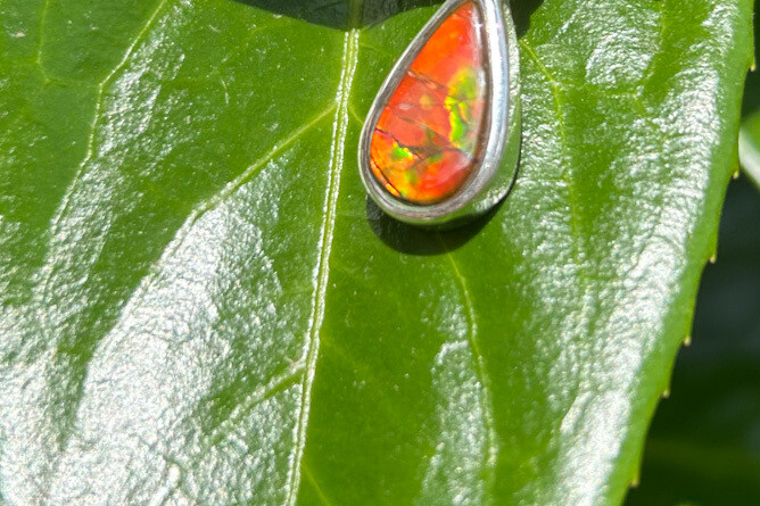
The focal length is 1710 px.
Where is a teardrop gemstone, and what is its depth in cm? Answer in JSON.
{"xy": [436, 114], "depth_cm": 13.2}
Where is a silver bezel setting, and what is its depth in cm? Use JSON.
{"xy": [496, 122], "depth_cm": 13.0}
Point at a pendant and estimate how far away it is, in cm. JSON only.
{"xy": [460, 79], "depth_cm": 13.2}
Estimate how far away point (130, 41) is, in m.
0.132
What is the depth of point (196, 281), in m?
0.129
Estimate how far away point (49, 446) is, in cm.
12.5
